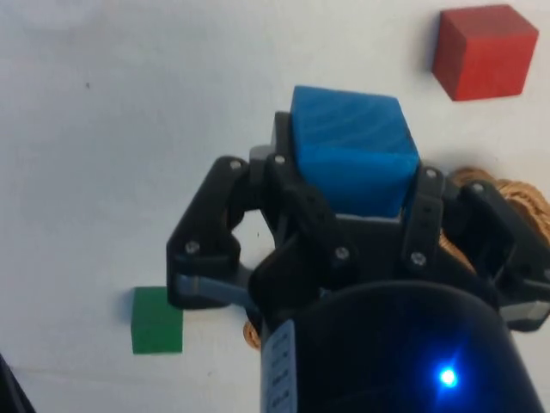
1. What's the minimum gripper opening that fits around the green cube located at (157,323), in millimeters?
48
